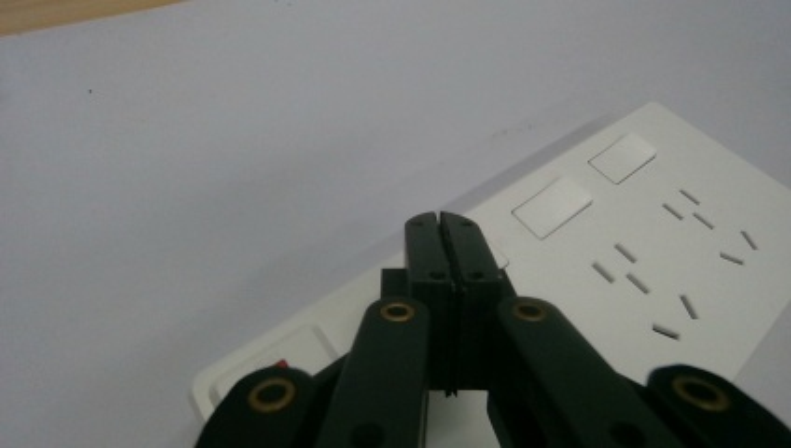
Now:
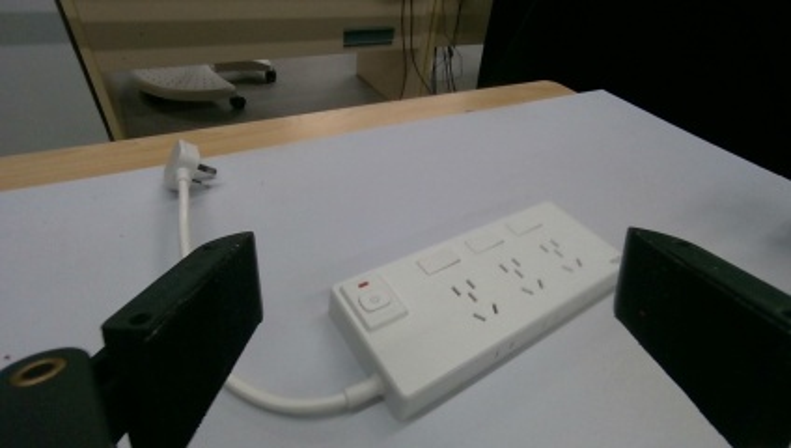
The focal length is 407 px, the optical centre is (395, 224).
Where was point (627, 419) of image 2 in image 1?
out of view
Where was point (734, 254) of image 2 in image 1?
out of view
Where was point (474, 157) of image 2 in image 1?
[496, 22]
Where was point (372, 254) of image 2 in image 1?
[314, 239]
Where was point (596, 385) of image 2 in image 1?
out of view
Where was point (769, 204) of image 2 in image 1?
out of view
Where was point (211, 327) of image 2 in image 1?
on the gripper
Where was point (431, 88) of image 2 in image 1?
out of view
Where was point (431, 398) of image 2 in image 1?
out of view
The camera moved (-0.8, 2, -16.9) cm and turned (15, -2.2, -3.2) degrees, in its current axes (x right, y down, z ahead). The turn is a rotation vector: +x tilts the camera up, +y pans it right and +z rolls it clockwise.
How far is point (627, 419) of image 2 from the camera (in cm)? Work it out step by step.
In image 1: out of view, so can't triangulate
Estimated depth ≈ 23.6 cm
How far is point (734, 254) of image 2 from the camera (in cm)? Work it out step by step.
In image 1: out of view, so can't triangulate
Estimated depth ≈ 36.9 cm
